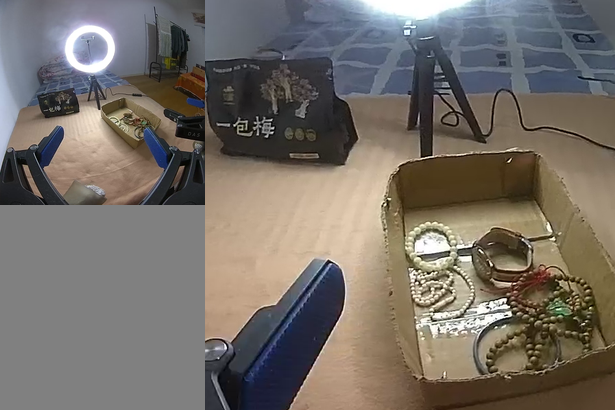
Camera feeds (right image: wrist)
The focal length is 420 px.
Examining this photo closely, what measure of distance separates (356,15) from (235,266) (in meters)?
1.036

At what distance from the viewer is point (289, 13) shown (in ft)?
4.218

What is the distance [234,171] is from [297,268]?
242 millimetres

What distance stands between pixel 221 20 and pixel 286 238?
0.765m

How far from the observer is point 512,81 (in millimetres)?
807

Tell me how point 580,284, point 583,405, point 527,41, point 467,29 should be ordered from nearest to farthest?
point 583,405, point 580,284, point 527,41, point 467,29

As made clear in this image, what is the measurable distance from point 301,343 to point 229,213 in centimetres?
48.0

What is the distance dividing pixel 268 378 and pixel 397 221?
363mm

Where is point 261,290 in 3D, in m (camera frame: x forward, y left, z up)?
(0.424, 0.160, -0.092)

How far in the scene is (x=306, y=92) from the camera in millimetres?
557

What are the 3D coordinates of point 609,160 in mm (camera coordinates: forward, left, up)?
(542, -279, 59)

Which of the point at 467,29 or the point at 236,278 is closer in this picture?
the point at 236,278

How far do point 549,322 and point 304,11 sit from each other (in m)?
1.277

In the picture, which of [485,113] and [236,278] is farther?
[485,113]

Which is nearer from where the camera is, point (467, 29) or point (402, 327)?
point (402, 327)

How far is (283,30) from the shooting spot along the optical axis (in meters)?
1.272

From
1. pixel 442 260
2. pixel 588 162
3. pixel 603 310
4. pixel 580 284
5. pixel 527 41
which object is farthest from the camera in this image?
pixel 527 41

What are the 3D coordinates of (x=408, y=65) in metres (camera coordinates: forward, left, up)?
(0.921, 0.011, 0.312)

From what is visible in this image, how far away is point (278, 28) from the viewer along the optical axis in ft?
4.056

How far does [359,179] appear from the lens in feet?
1.843

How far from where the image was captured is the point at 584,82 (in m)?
0.774

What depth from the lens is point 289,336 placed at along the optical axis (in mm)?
94

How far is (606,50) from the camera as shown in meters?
0.944
